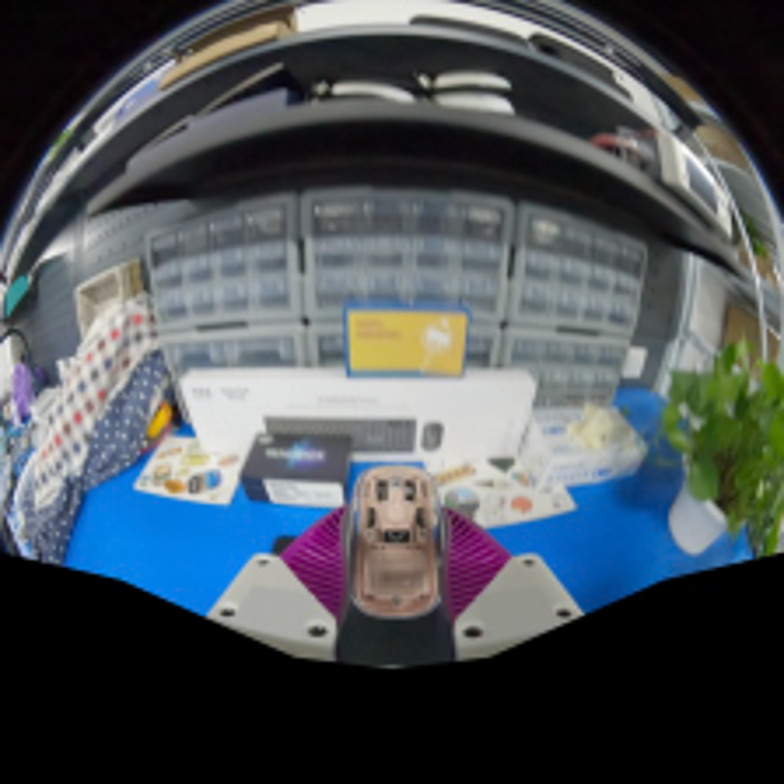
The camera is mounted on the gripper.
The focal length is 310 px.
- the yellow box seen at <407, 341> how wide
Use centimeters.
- 8.0 centimeters
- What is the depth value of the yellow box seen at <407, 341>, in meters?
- 0.373 meters
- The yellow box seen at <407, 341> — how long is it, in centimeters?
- 14.4 centimeters
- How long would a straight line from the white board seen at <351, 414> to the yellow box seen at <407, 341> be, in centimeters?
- 13.1 centimeters
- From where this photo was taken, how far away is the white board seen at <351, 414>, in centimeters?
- 42.4 centimeters
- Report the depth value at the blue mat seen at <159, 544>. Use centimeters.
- 28.2 centimeters
